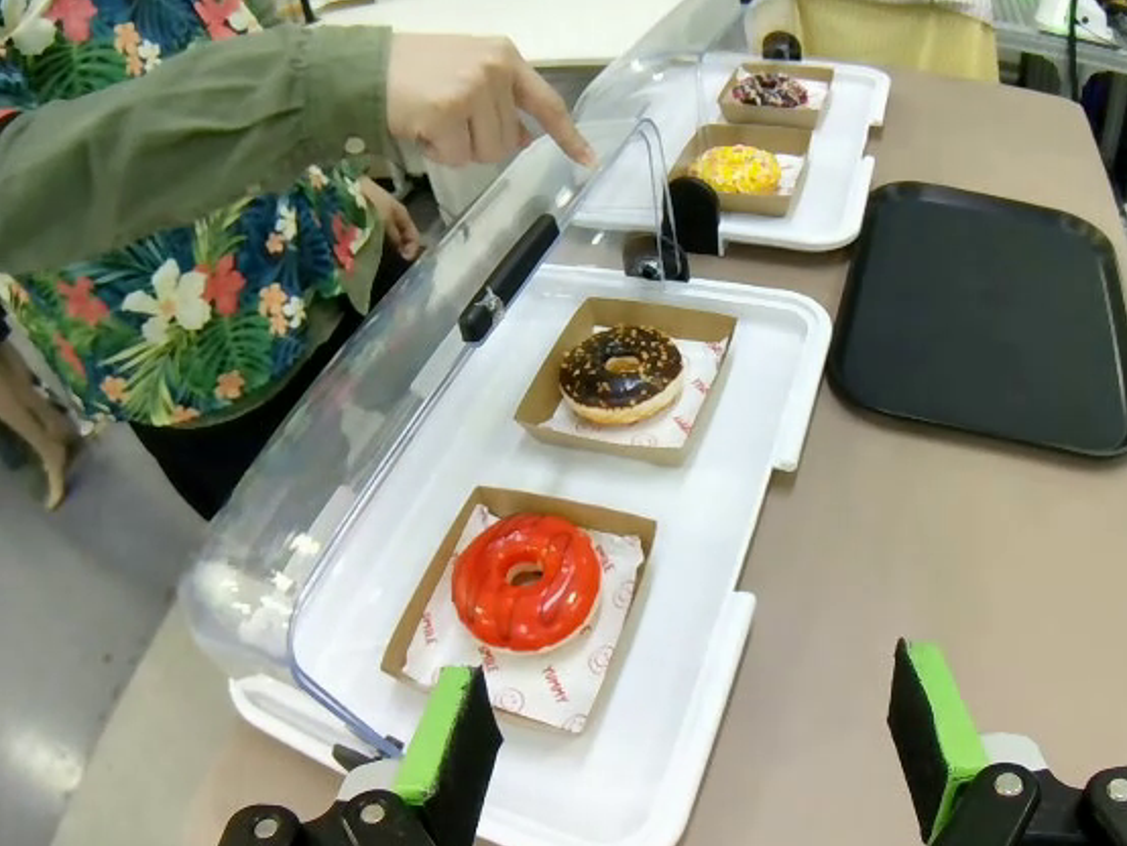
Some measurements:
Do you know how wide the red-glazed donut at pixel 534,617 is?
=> My estimate is 88 mm.
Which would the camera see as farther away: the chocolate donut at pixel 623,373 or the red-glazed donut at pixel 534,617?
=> The chocolate donut is the farther one.
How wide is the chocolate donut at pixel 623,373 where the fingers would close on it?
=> The chocolate donut at pixel 623,373: about 92 mm.
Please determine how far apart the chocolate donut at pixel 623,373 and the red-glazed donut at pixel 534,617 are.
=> I get 207 mm.
